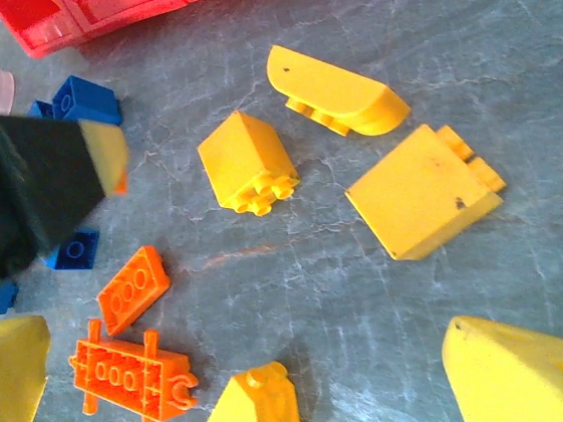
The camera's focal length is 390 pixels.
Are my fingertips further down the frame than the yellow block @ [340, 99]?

Yes.

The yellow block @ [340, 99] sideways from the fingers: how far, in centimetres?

3.8 cm right.

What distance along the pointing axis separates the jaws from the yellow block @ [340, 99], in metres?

Around 0.090 m.

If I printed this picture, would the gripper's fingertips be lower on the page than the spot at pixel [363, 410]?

No.

